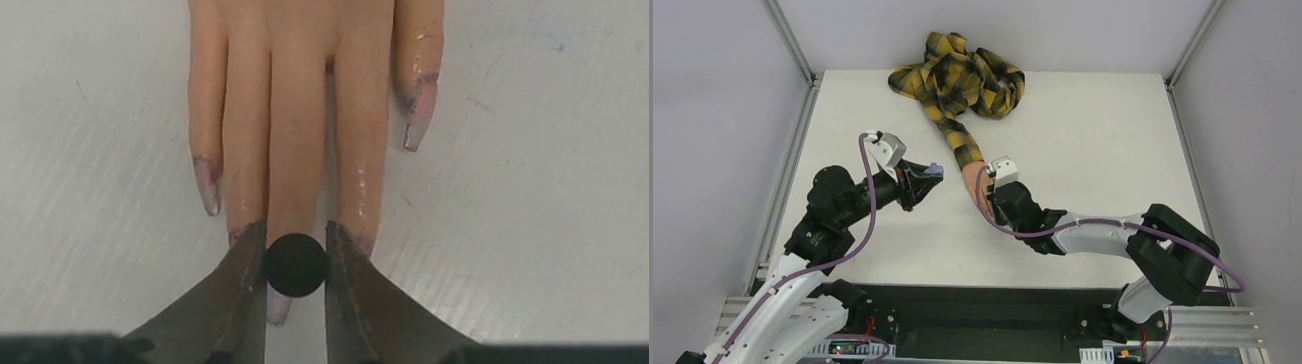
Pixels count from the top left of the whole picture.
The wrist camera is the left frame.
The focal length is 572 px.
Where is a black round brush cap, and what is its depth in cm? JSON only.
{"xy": [296, 263], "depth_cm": 13.1}
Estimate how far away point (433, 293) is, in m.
0.194
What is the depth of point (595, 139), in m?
0.200
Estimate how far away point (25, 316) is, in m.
0.195
